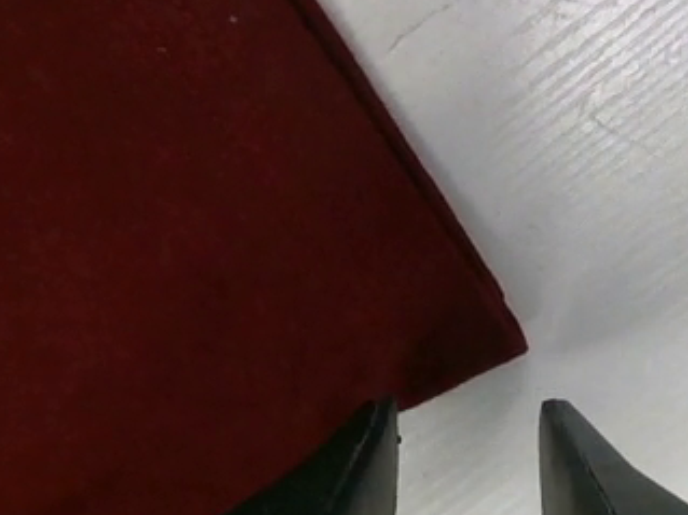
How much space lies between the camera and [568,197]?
145 mm

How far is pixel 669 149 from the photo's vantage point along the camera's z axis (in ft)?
0.461

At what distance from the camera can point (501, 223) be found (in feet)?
0.484

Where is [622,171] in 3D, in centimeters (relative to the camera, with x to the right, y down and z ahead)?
(4.8, -1.5, 14.2)

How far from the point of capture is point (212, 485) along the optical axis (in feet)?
0.560

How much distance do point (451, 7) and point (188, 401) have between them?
8.5cm

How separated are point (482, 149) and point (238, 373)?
0.200ft

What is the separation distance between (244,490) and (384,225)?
63 mm

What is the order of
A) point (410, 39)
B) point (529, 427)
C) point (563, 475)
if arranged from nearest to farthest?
point (563, 475)
point (410, 39)
point (529, 427)

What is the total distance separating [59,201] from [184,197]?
0.020 meters

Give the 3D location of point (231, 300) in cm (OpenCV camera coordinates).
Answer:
(-1.9, 0.8, 15.5)

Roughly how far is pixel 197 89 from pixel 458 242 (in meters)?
0.049

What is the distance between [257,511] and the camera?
0.310 ft

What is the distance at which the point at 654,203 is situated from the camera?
0.474ft

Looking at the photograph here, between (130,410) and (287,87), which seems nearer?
(287,87)

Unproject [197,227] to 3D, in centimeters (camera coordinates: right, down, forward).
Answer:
(-2.4, -0.5, 15.0)

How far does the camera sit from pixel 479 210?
0.147 meters

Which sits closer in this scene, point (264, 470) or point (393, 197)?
point (393, 197)

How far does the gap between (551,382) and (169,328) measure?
0.235ft

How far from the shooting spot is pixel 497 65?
13.7 centimetres

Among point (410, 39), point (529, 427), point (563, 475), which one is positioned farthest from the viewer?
point (529, 427)

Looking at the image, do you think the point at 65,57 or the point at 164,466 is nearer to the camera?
the point at 65,57

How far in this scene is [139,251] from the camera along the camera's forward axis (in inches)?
5.99
